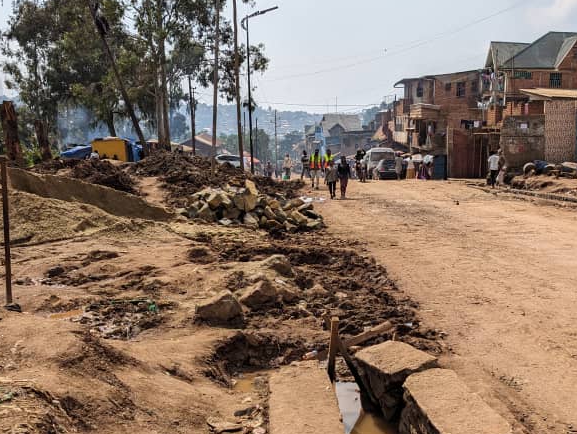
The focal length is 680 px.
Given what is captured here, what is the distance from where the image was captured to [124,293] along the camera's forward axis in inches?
389

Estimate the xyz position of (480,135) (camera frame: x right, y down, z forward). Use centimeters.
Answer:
(1004, -425, 3512)

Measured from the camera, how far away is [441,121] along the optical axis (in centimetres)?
5449

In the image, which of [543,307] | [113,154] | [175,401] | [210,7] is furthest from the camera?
[210,7]

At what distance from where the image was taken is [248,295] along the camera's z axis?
346 inches

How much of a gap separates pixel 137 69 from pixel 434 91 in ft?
96.2

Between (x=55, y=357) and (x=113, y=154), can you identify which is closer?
(x=55, y=357)

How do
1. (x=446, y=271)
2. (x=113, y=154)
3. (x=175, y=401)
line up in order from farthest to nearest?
(x=113, y=154), (x=446, y=271), (x=175, y=401)

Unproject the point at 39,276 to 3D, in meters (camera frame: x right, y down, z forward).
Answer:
(-3.99, 0.98, 11.37)

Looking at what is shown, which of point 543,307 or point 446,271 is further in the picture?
point 446,271

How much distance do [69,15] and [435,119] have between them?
93.3ft

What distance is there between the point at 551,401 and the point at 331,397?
1923 millimetres

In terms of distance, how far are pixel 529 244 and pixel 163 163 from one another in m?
13.6

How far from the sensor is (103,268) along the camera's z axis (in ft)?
37.2

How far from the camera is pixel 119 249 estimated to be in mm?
12664

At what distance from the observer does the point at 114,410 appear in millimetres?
5211

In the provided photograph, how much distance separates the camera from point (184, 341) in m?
7.45

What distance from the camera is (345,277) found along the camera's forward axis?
10757 millimetres

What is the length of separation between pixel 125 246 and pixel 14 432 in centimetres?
945

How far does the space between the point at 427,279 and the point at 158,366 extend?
5331 mm

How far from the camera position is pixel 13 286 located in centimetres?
1067

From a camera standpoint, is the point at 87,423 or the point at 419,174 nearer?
the point at 87,423

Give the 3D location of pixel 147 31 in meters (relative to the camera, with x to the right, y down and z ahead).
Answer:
(-6.39, -8.46, 32.69)
